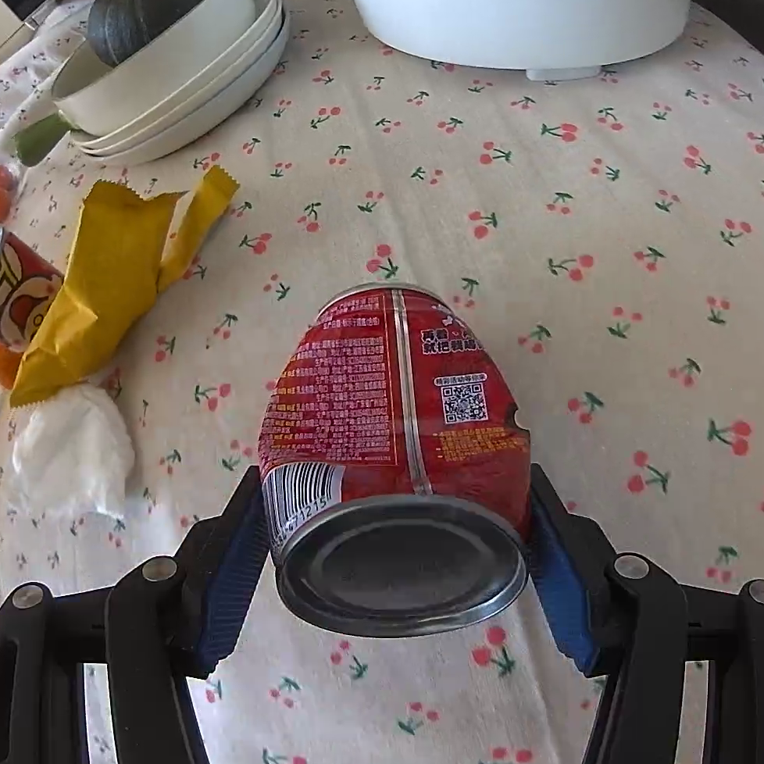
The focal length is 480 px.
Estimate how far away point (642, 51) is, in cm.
18.9
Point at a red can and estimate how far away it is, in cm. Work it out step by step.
Location: (394, 456)
Edges: (259, 461), (530, 461)
Apparent size = 530 - 259 = 271 px
Actual size ≈ 6.1 cm
Distance from the camera = focal length * actual size / apparent size = 480 * 6.1 / 271 = 10.8 cm
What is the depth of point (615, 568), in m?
0.073
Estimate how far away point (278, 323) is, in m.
0.195
